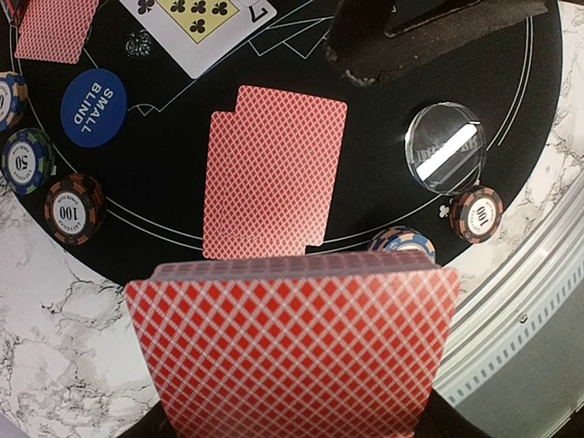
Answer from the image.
Query: what is distance of the spot at [57, 259] to the camera
Result: around 17.5 cm
Query: I want to know how far the spot at [74, 185] is from the camera.
Result: around 14.5 cm
Query: What distance separates the spot at [88, 184] from the camera?
Result: around 15.1 cm
Query: Along the viewing direction, how far away is the spot at [354, 151]?
Result: around 17.7 cm
